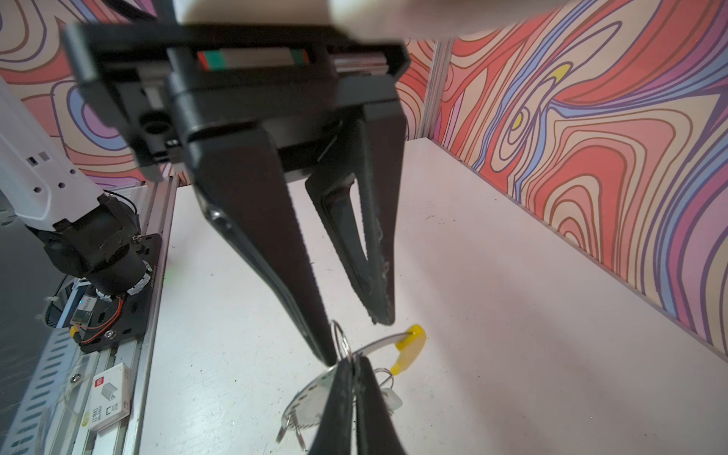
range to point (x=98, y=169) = 56 centimeters.
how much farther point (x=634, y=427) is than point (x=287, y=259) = 21 centimeters.
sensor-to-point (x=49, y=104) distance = 47 centimeters.
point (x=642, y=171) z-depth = 41 centimeters.
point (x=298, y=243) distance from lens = 8 centimeters.
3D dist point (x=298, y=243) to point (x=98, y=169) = 73 centimeters.
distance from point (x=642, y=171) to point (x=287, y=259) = 59 centimeters.
